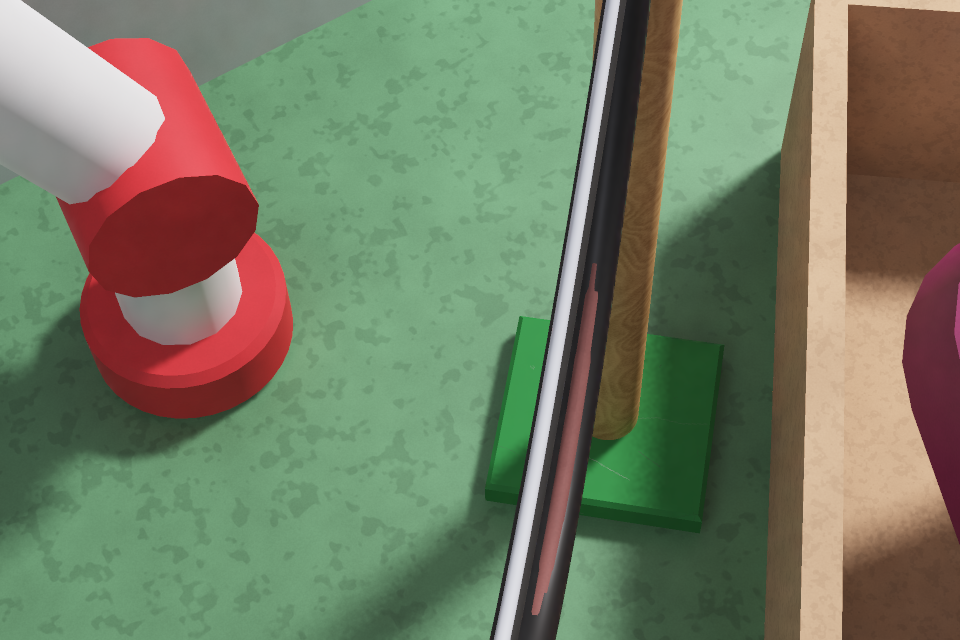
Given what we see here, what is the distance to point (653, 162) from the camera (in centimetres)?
58.0

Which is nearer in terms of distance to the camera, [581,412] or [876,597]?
[581,412]

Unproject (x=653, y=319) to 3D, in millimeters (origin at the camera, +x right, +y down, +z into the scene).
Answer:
(79, 0, 792)

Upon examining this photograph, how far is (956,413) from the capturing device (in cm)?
60.1

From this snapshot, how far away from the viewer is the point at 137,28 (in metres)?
0.82

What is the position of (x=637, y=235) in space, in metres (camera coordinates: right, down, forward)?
(0.056, -0.030, 0.613)

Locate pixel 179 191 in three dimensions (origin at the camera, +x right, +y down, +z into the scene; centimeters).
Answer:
(-11.2, -4.8, 64.7)

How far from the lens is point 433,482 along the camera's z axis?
75.1cm

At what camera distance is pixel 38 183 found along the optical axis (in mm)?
639

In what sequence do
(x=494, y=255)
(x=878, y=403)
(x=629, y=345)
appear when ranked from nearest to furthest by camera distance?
(x=629, y=345), (x=878, y=403), (x=494, y=255)

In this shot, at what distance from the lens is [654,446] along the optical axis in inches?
29.16

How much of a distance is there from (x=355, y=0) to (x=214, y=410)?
0.24 m

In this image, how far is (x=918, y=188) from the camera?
823 millimetres

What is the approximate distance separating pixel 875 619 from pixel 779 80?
28.6 cm

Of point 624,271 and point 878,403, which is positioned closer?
point 624,271

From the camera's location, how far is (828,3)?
73.1 cm

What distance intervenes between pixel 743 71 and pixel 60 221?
34.3 cm

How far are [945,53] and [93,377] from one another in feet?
1.32

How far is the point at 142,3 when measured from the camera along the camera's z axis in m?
0.81

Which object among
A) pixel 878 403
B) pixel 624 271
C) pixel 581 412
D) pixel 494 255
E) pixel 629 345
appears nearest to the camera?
pixel 581 412

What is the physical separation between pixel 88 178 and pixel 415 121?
0.25m

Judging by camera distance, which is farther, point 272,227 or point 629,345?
point 272,227

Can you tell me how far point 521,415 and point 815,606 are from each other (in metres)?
0.20
